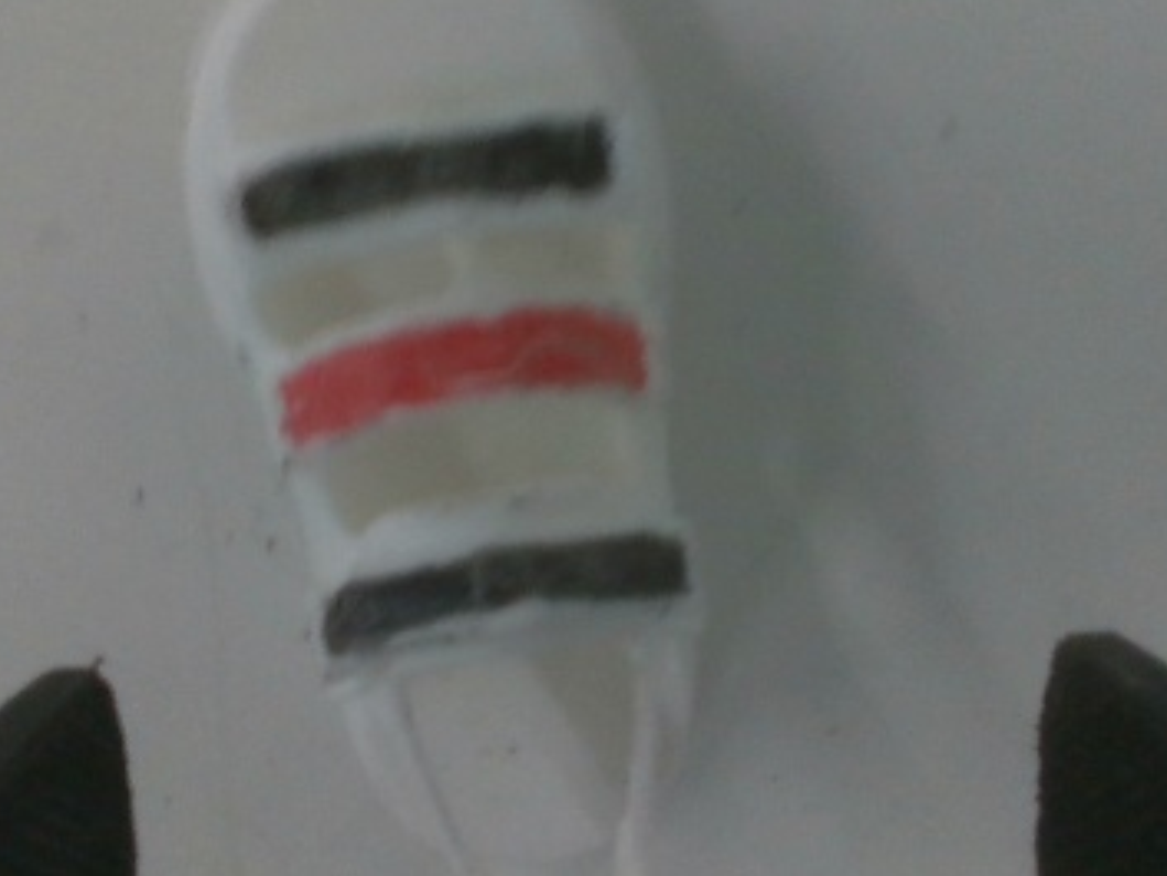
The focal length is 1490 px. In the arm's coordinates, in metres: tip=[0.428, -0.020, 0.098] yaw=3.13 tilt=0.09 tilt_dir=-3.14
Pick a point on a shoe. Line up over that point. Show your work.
Shoe: pixel (461, 494)
Going straight down, the gripper lands at: (546, 473)
Error right in the image ≈ -0.009 m
Error up in the image ≈ -0.002 m
Image right, in the arm's axes = (cos(yaw), sin(yaw)) = (cos(3.13), sin(3.13)) = (-1.000, 0.012)
Image up, in the arm's axes = (-sin(yaw), cos(yaw)) = (-0.012, -1.000)
Move = error right × image right + error up × image up = -0.009 × (-1.000, 0.012) + (-0.002) × (-0.012, -1.000) = (0.009, 0.002) m
Target = tip + move = (0.428, -0.020) + (0.009, 0.002) = (0.437, -0.018) m
Length of the move = √(0.009² + 0.002²) = 0.009 m
Lined up before moving (within 0.02 m)? 0.009 < 0.02, so yes
